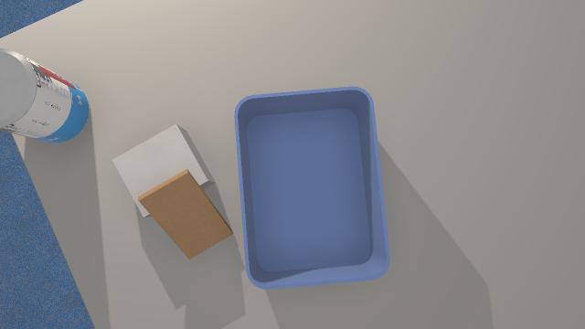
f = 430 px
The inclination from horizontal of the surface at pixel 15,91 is 0 deg.
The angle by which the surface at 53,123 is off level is 90 deg.
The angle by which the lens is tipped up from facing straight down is 5 deg.
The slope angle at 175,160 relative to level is 0 deg.
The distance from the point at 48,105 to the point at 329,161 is 11.5 in.
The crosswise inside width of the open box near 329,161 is 5.0 in.
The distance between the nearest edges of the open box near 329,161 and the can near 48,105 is 7.1 in.
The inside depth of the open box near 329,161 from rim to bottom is 3.2 in.
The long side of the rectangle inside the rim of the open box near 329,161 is 7.0 in.
